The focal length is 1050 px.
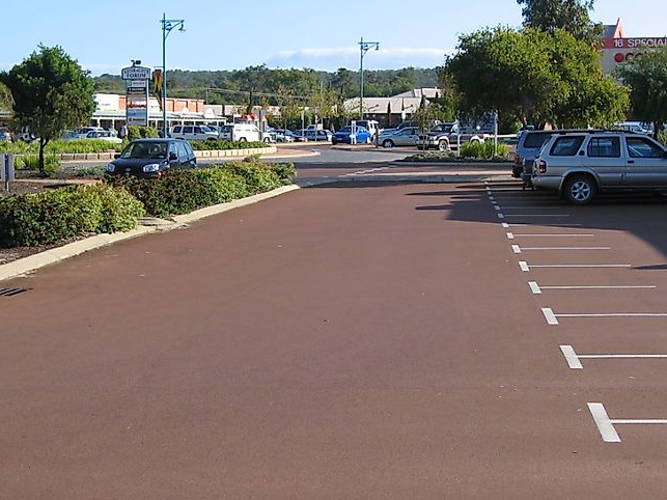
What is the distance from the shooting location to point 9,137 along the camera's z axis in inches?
2960

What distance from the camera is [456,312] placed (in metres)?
11.1

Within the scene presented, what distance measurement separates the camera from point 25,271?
14043mm

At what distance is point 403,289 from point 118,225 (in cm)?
730

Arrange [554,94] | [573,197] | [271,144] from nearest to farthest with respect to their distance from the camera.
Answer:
[573,197] → [554,94] → [271,144]

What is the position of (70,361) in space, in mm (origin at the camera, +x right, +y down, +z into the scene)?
(-2246, 950, 8993)

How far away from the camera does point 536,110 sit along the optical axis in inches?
1565

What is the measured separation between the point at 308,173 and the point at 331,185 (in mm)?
7333

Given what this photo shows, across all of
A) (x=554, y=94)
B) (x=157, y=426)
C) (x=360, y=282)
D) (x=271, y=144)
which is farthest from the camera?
(x=271, y=144)

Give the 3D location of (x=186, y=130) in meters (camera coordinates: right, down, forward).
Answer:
(-10.81, -8.80, 76.97)

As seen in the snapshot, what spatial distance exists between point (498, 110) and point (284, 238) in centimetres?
2314

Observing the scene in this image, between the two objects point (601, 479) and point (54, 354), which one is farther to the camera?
point (54, 354)

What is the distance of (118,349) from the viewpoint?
9.48 metres

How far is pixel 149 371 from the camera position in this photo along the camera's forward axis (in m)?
8.61

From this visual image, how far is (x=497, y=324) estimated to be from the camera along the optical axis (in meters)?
10.5

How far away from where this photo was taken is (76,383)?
8240 millimetres

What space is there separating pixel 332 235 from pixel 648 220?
6678 mm

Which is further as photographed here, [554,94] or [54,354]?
[554,94]

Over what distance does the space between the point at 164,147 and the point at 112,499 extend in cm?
2378

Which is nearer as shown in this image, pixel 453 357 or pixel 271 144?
pixel 453 357

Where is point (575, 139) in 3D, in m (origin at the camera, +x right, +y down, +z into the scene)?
(5.89, -2.69, 25.41)

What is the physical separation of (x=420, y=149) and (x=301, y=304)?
5239cm

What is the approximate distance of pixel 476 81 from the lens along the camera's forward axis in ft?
127
